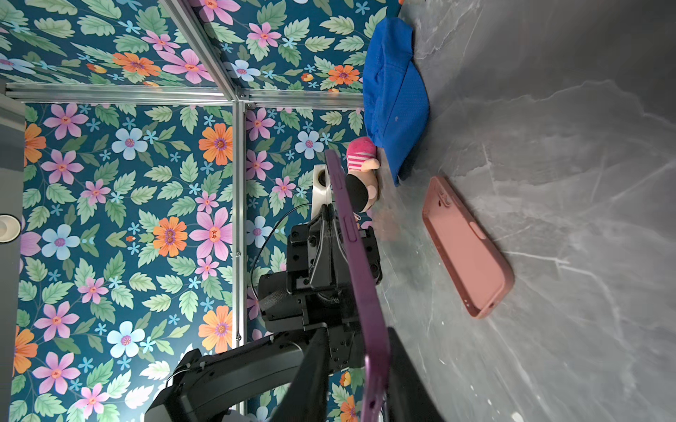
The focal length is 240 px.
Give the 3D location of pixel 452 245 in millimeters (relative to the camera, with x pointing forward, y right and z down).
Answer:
(287, 121, 47)

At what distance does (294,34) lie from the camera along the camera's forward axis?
514 millimetres

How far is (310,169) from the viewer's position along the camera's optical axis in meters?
0.768

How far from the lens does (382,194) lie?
57.7cm

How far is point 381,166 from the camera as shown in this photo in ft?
1.857

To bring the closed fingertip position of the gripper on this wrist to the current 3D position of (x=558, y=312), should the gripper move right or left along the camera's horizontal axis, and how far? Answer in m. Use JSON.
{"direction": "right", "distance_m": 0.143}

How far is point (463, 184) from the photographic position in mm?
260

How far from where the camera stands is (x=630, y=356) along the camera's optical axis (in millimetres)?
125

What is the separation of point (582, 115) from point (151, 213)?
90.3 centimetres

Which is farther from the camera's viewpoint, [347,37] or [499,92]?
[347,37]

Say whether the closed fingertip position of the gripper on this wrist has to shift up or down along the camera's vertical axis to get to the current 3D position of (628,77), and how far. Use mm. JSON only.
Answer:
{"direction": "up", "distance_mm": 112}

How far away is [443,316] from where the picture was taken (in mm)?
318

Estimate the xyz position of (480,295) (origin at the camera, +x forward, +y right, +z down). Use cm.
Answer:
(24.2, 13.0, 8.7)

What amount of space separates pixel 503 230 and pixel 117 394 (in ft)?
3.276

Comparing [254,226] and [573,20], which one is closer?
[573,20]

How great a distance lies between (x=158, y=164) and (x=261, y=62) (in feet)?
1.381

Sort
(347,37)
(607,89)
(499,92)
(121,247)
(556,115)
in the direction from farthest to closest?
(121,247)
(347,37)
(499,92)
(556,115)
(607,89)

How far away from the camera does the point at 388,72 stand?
1.188 feet

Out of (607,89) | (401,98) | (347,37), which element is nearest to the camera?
(607,89)

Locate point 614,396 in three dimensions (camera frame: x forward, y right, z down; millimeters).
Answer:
(133, 148, 102)

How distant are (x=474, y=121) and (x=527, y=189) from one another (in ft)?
0.288

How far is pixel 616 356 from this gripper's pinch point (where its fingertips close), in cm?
15.6

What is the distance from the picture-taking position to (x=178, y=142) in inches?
27.74

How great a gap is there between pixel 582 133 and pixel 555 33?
0.068m

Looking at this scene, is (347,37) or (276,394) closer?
(347,37)

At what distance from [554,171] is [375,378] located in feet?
0.567

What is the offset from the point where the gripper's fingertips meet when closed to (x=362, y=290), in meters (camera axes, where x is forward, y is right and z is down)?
(-0.015, 0.004, -0.023)
